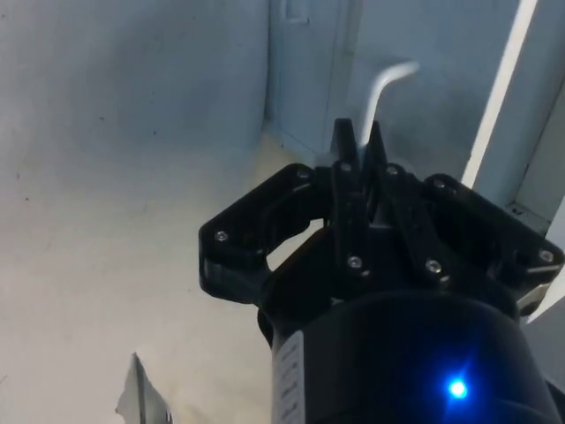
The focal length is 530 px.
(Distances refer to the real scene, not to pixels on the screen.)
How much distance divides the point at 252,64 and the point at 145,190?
168mm

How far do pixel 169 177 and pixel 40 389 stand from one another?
291 millimetres

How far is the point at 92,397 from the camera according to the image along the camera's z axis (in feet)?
2.231

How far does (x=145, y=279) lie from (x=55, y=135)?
217mm

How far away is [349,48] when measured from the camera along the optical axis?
1.494 ft

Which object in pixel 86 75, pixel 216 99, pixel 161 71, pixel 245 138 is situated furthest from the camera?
pixel 245 138

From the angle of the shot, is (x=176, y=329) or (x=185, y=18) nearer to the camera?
(x=185, y=18)

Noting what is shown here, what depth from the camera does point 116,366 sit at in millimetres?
677

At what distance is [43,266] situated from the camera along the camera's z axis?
530 millimetres

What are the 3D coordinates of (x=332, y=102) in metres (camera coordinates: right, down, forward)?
(0.045, -0.111, 0.501)

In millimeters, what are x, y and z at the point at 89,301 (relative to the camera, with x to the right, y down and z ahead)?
(-213, 88, 592)

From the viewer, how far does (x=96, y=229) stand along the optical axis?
1.786 feet

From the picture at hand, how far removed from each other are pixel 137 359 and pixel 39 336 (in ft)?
0.488

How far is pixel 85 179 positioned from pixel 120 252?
0.343 ft

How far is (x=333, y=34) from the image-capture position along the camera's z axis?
465 millimetres

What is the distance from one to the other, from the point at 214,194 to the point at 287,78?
159 mm

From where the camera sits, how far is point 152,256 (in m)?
0.611

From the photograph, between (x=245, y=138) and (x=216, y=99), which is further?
(x=245, y=138)

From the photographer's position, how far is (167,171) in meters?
0.558

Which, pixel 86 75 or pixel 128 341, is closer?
pixel 86 75

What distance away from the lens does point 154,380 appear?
74.0 cm

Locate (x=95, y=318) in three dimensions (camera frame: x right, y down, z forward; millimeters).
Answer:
(-213, 109, 611)

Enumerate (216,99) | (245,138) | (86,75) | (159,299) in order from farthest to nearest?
(159,299), (245,138), (216,99), (86,75)
